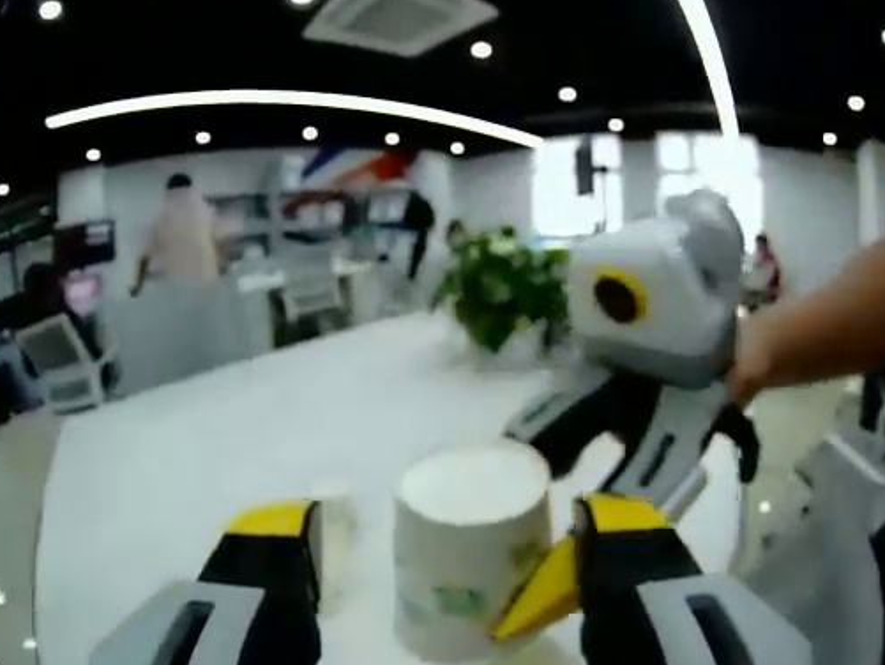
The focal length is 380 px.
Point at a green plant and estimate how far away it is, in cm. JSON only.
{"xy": [506, 287], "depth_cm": 76.6}
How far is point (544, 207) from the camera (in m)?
5.792
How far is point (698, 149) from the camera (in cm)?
389.8
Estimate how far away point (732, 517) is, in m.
0.346
